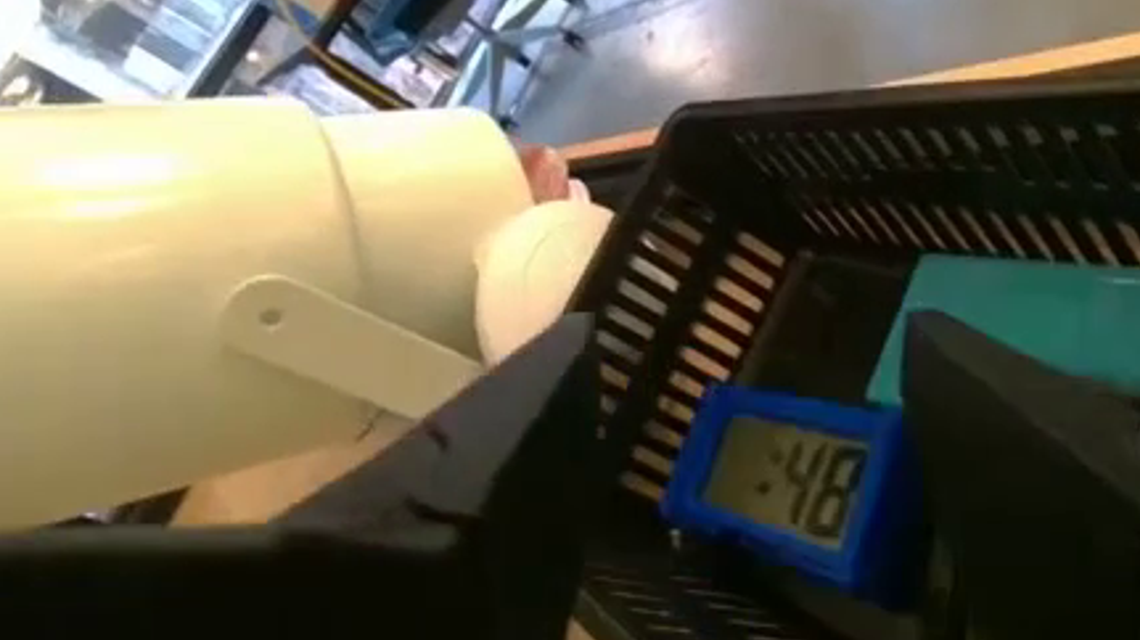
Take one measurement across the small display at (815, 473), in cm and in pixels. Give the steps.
True size ≈ 3.3 cm
Edges: (783, 565), (841, 404)
Size in the image = √((841 − 783)² + (565 − 404)²) = 171 px
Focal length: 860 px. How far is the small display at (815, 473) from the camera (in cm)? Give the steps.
Distance from the camera = focal length × true size / size in the image = 860 × 3.3 / 171 = 16.6 cm
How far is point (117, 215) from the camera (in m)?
0.189
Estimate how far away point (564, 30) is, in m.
3.199
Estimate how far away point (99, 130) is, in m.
0.200
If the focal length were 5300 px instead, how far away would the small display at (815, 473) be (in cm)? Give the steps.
Distance from the camera = focal length × true size / size in the image = 5300 × 3.3 / 171 = 102.3 cm
